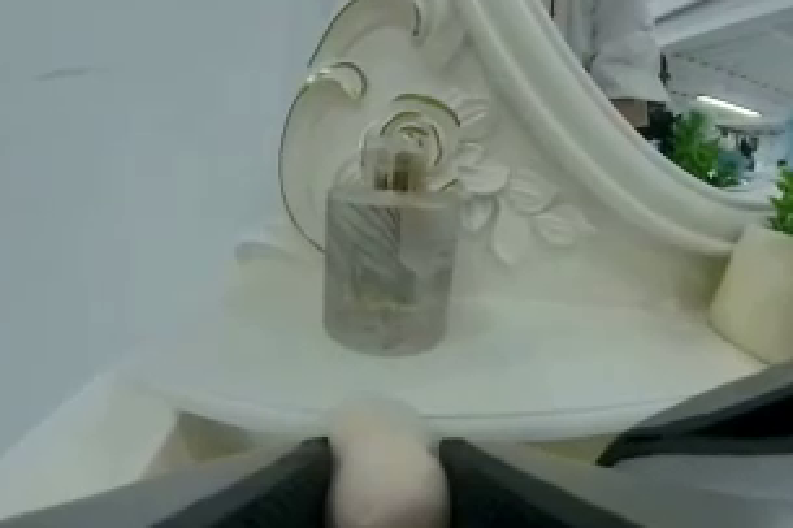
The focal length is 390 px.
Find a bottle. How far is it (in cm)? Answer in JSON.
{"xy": [393, 237], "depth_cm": 17.0}
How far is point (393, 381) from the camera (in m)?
0.17
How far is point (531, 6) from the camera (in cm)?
21.3
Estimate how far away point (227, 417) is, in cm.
14.4
